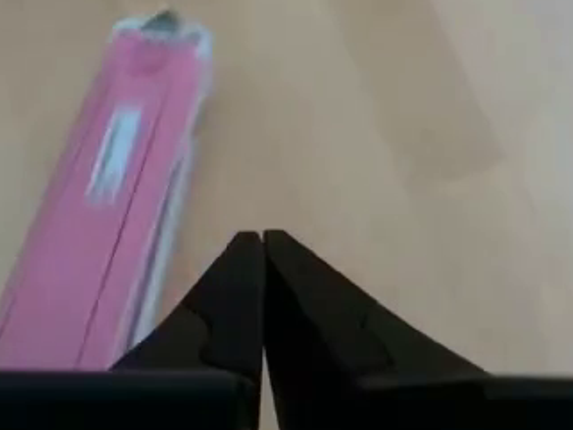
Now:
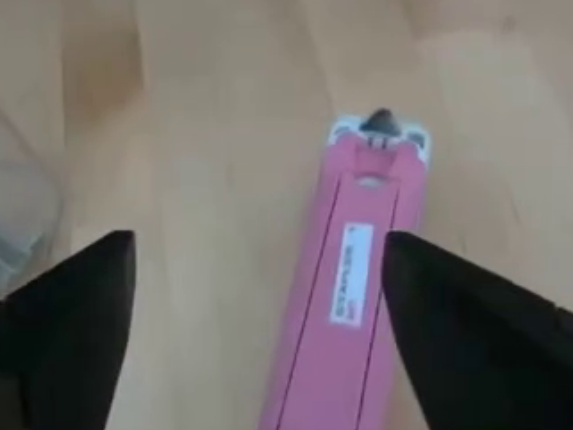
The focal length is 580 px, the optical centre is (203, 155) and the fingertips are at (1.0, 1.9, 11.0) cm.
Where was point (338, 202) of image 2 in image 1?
[110, 93]
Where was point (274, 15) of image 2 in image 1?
out of view
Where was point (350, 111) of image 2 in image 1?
[136, 16]
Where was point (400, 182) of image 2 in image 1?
[174, 76]
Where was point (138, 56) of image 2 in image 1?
out of view
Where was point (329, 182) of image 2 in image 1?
[104, 78]
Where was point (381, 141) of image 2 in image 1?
[160, 40]
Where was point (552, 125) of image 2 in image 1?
[334, 52]
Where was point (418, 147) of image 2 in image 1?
[195, 44]
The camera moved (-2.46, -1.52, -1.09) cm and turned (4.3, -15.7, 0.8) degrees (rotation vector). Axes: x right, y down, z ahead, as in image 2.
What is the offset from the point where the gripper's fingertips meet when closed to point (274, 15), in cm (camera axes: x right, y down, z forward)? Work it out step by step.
Match in image 1: out of view, so can't triangulate
Depth by eye ≈ 31.5 cm
Right of the camera = (x - centre x) · depth / focal length = (274 - 203) · 31.5 / 580 = 3.9 cm
Down from the camera = (y - centre y) · depth / focal length = (15 - 155) · 31.5 / 580 = -7.6 cm
From the fingertips = (right, down, depth) - fingertips = (3.9, -7.6, 31.5) - (1.0, 1.9, 11.0) = (2.9, -9.5, 20.5) cm
If I closed now, would that point be between the fingertips? no
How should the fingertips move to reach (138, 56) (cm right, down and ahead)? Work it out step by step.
Match in image 1: out of view, so can't triangulate
Depth by eye ≈ 32.5 cm
Right of the camera = (x - centre x) · depth / focal length = (138 - 203) · 32.5 / 580 = -3.6 cm
Down from the camera = (y - centre y) · depth / focal length = (56 - 155) · 32.5 / 580 = -5.5 cm
From the fingertips = (right, down, depth) - fingertips = (-3.6, -5.5, 32.5) - (1.0, 1.9, 11.0) = (-4.6, -7.4, 21.5) cm
If I closed now, would that point be between the fingertips? no
